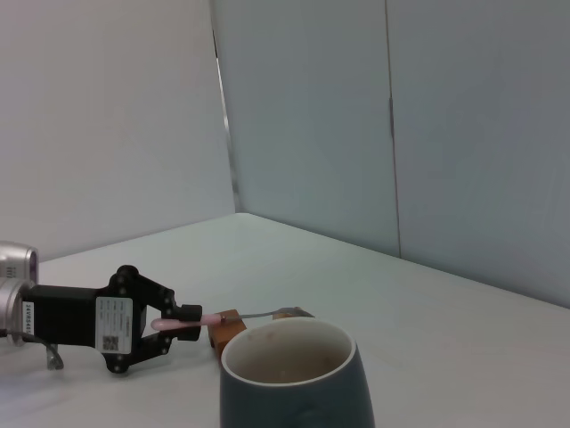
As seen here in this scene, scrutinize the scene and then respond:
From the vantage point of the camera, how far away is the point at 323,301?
0.59 metres

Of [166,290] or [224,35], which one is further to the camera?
[224,35]

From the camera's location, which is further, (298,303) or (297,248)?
(297,248)

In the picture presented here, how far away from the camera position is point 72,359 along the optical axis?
1.692ft

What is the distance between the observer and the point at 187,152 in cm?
95.3

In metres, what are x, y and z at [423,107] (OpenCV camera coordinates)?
(0.151, -0.122, 0.616)

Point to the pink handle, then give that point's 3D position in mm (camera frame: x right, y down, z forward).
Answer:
(210, 319), at (-73, 95, 490)

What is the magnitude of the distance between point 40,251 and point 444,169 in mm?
614

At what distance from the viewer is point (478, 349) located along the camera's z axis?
467 mm

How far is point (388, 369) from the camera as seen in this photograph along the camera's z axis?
44.9 cm

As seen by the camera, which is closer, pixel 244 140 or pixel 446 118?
pixel 446 118

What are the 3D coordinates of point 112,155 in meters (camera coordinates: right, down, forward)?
(-0.289, -0.097, 0.879)

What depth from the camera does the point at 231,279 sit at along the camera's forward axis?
2.253 feet

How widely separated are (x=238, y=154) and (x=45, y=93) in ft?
1.09

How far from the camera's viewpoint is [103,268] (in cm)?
77.7

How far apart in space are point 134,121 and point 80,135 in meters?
0.09

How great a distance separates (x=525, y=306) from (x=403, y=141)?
0.764 ft

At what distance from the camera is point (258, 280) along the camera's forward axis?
67.4 cm
